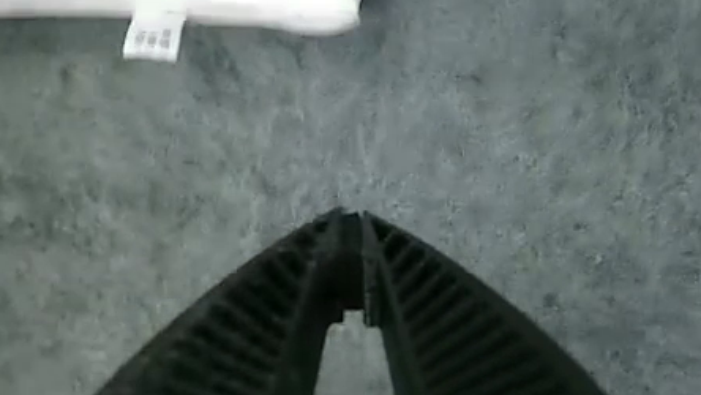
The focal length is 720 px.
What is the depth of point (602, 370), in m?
0.26
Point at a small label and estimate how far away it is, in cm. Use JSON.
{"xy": [150, 37], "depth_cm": 21.4}
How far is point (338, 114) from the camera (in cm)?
22.9
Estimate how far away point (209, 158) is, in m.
0.23
